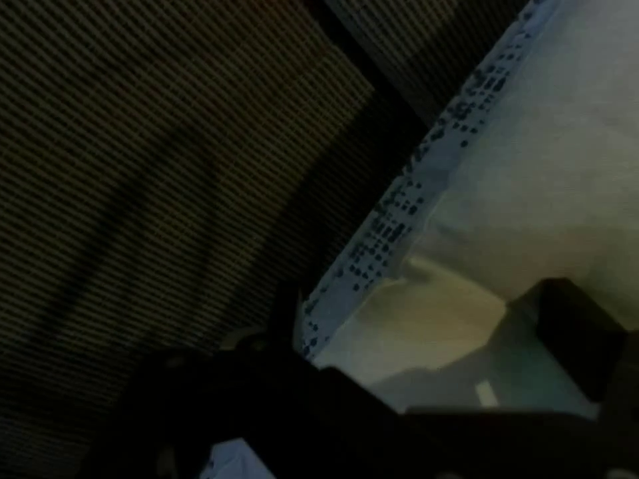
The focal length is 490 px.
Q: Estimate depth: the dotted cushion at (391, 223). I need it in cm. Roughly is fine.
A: 32 centimeters.
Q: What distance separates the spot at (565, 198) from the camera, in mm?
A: 160 millimeters.
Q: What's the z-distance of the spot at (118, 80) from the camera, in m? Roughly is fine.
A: 0.26 meters.
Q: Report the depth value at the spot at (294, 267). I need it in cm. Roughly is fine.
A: 34 centimeters.
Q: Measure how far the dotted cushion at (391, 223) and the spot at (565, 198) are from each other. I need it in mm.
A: 161 millimeters.
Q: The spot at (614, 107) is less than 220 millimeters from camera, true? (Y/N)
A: Y.
